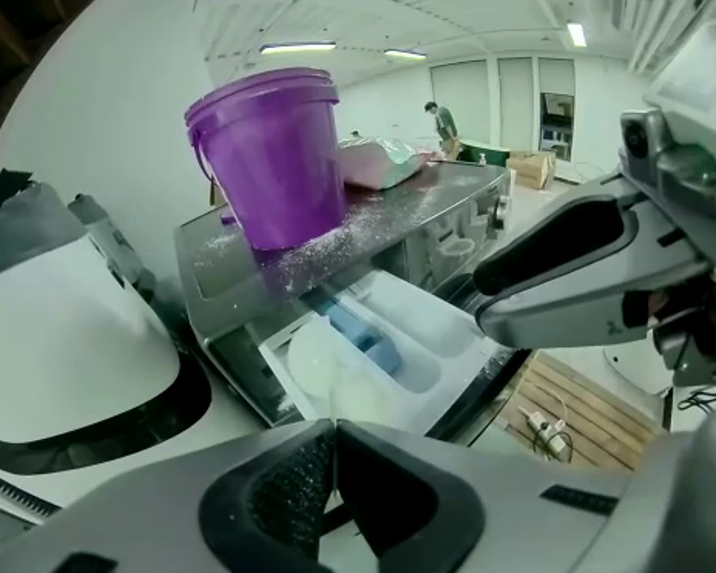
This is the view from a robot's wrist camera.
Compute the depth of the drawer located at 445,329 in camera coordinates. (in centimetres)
20.1 centimetres
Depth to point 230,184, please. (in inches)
8.1 inches
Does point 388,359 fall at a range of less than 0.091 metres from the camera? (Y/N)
N
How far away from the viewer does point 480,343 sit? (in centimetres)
18.0 centimetres
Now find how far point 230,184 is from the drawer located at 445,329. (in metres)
0.247 metres
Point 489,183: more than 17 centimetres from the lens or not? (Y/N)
Y
